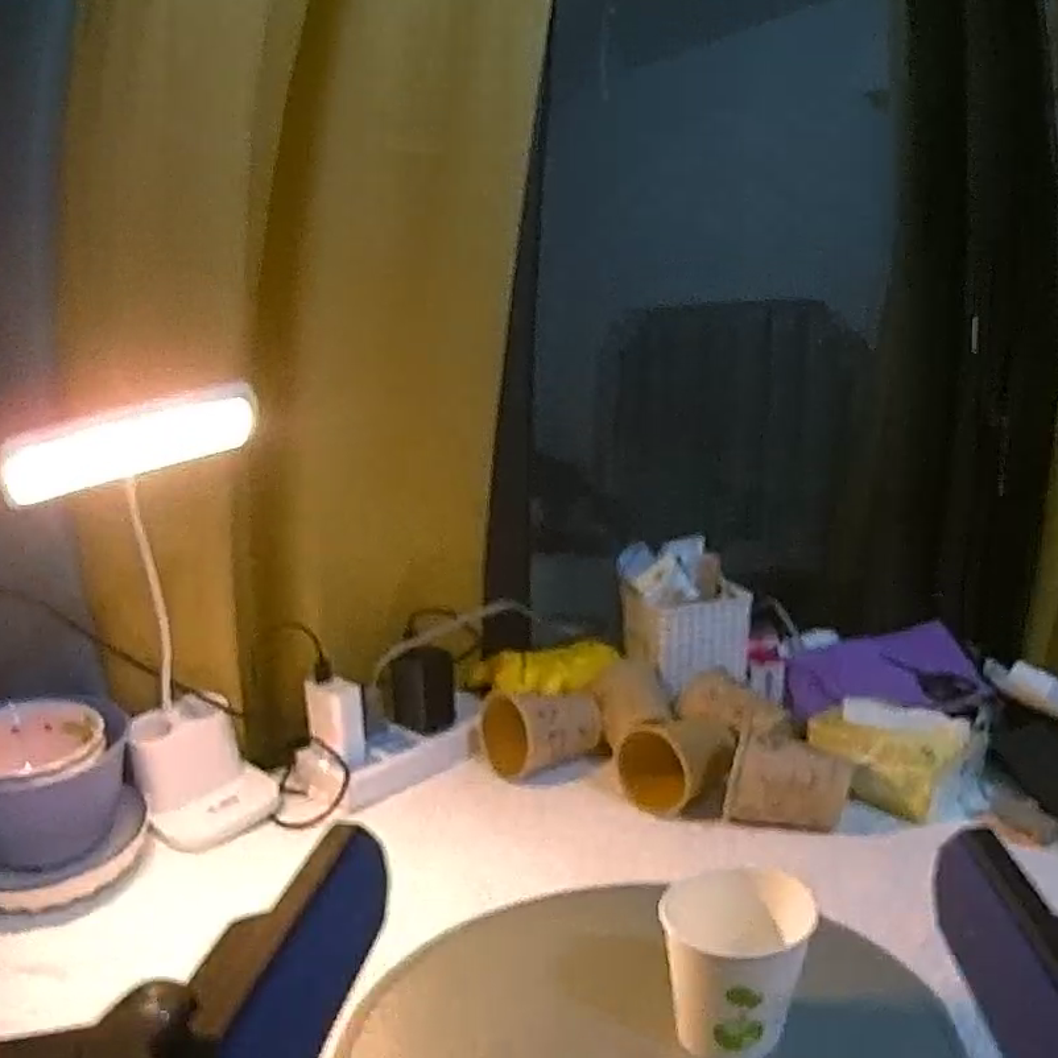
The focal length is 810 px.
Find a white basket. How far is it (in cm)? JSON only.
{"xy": [693, 639], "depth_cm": 71.9}
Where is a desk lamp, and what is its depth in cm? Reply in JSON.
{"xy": [201, 794], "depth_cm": 52.6}
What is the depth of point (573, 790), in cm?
62.3
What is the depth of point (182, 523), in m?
0.499
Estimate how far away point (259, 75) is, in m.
0.418
